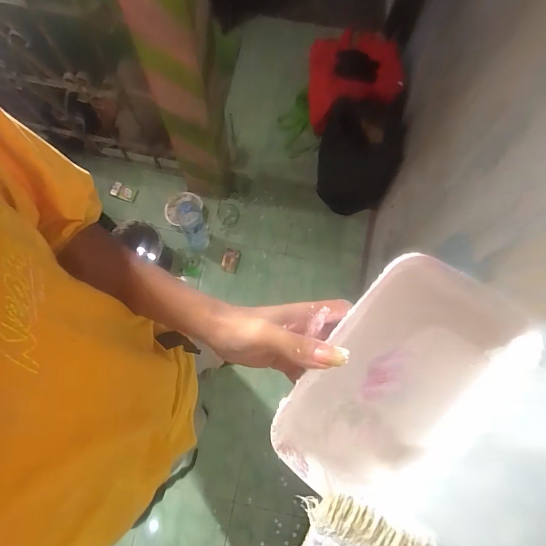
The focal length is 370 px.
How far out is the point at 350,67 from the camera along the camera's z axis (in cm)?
146.9

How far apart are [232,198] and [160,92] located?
1.671 feet

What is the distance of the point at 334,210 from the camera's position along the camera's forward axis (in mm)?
1493

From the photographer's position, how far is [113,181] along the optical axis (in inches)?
56.69

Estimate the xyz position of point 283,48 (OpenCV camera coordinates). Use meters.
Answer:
(0.042, -0.957, 1.620)

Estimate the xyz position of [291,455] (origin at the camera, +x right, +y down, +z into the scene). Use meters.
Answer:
(0.014, 0.142, 0.282)

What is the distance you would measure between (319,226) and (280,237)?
6.28 inches

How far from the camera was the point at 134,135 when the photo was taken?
4.534 ft

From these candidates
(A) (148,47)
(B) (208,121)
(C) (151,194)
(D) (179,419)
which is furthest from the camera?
(C) (151,194)

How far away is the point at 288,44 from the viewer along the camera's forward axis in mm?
1631

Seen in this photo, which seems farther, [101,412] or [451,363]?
[451,363]

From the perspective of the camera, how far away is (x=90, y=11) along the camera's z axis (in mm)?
802

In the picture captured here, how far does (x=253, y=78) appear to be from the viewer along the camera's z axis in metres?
1.604

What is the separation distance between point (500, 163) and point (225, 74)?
4.861 feet

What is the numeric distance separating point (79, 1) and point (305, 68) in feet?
3.323

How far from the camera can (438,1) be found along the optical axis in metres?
1.386

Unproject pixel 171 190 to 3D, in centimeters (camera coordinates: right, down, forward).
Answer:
(-39.6, -32.1, 142.5)

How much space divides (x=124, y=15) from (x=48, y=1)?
0.175 m

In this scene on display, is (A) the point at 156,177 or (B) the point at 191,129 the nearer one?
(B) the point at 191,129

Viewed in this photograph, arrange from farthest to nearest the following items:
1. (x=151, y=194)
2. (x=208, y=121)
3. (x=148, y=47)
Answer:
(x=151, y=194)
(x=208, y=121)
(x=148, y=47)

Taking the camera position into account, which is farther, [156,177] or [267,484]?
[156,177]

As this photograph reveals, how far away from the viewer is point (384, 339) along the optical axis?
1.069ft

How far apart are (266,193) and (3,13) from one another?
92.7cm
